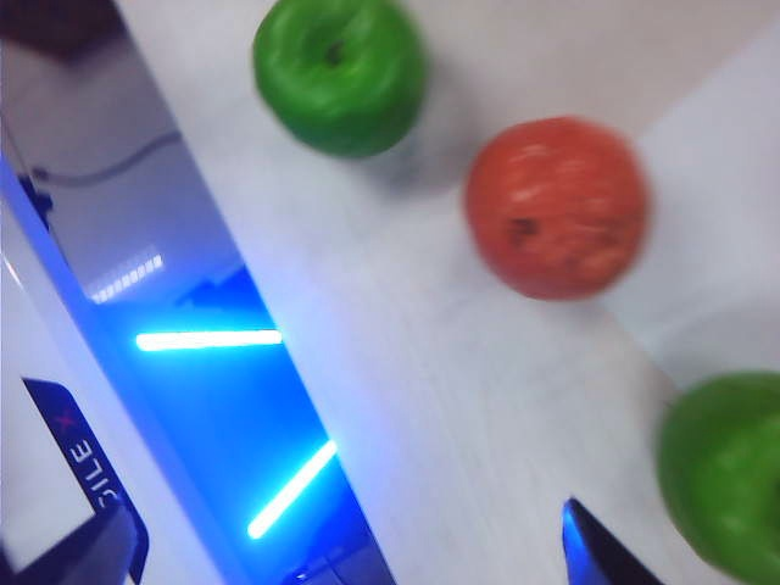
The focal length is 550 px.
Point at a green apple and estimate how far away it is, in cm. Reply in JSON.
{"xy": [339, 63], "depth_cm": 23.8}
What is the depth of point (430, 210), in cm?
29.3
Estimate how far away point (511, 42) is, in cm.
28.2
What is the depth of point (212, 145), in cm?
32.7
